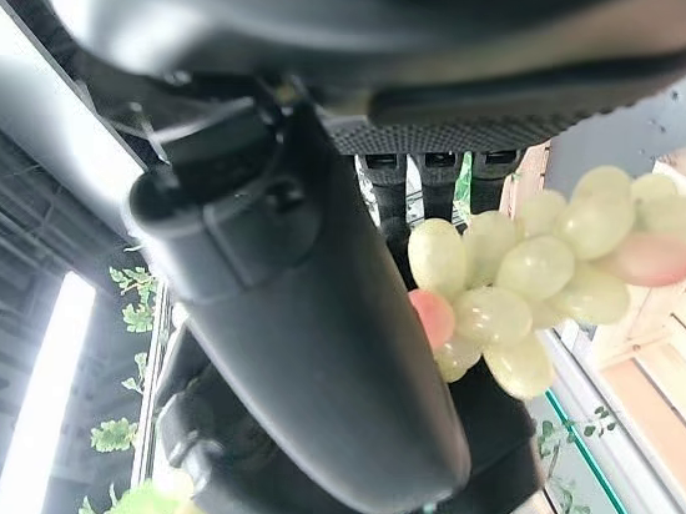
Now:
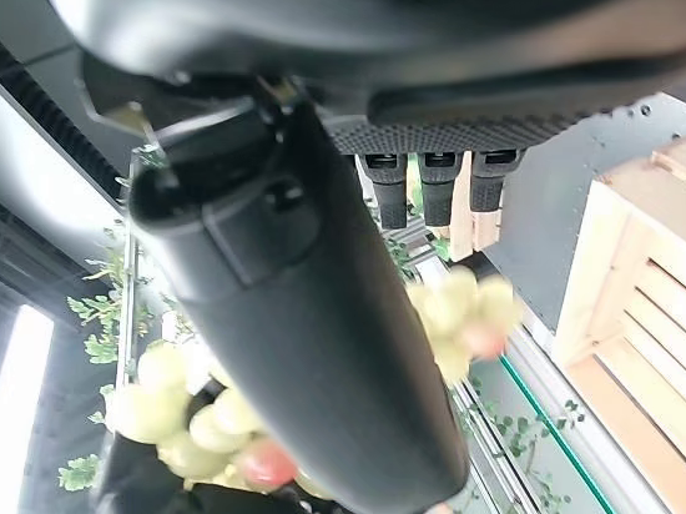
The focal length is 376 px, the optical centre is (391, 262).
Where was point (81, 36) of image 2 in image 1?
on the gripper
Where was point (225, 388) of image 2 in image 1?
hidden
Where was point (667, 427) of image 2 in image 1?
out of view
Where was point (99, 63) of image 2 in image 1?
on the gripper
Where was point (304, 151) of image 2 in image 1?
on the gripper
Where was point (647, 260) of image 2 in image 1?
out of view
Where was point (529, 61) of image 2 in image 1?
on the gripper
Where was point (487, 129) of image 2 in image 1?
on the gripper
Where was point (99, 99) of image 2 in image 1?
on the gripper
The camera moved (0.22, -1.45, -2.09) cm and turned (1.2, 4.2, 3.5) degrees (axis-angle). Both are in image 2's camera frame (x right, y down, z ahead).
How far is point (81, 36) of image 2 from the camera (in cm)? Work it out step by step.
Match in image 1: it moves with the camera, so can't triangulate
Estimated depth ≈ 4.6 cm
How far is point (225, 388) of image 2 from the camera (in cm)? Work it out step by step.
Match in image 1: hidden, so can't triangulate
Estimated depth ≈ 16.8 cm
